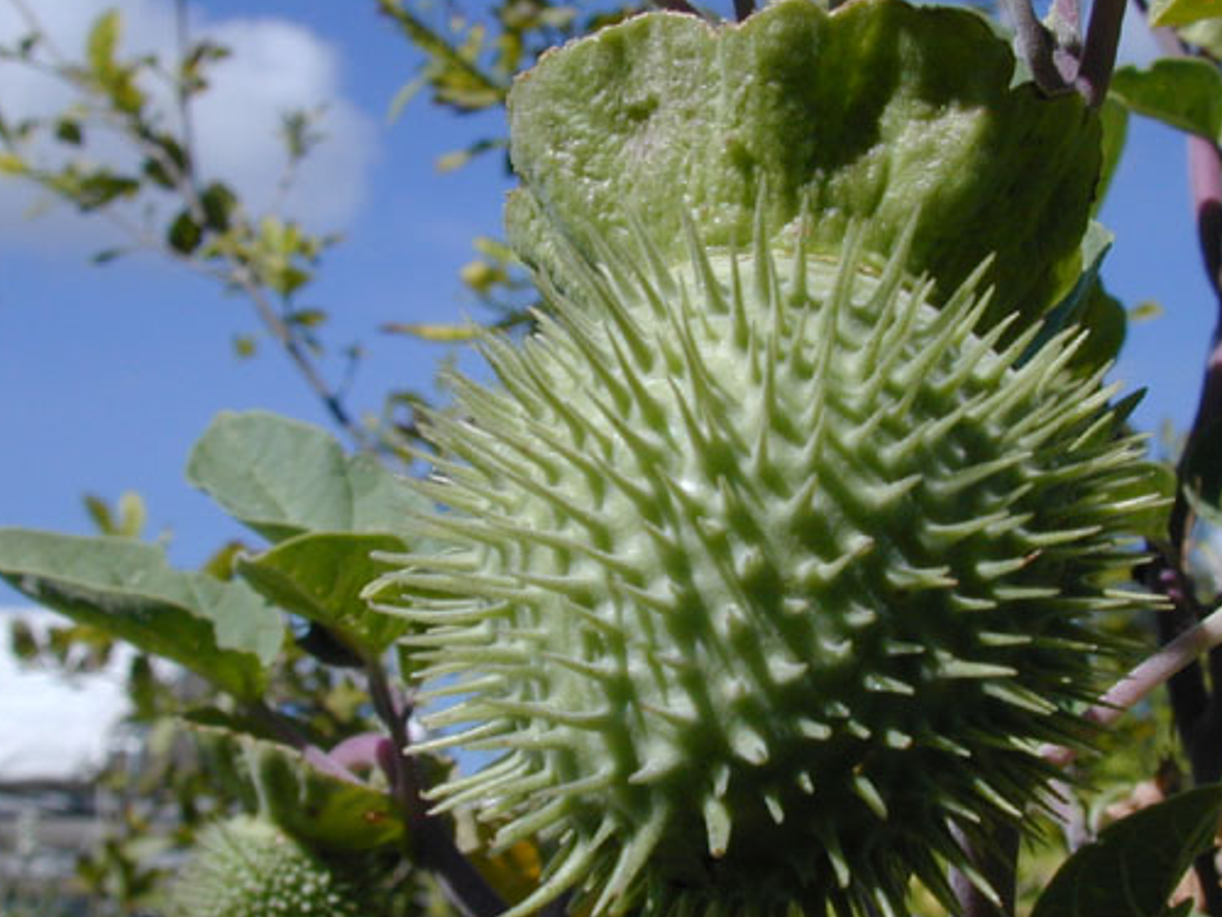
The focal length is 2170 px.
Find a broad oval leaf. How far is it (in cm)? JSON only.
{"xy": [138, 600], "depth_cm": 22.6}
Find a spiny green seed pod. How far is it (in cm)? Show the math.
Location: (766, 583)
Edges: (502, 817), (1074, 341)
Size in the image = √((1074 - 502)² + (817 - 341)²) = 744 px
Physical size ≈ 5.8 cm
Depth = focal length · physical size / size in the image = 2170 · 5.8 / 744 = 16.9 cm
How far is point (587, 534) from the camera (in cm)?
17.1
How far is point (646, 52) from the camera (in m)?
0.185
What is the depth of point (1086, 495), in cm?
17.9
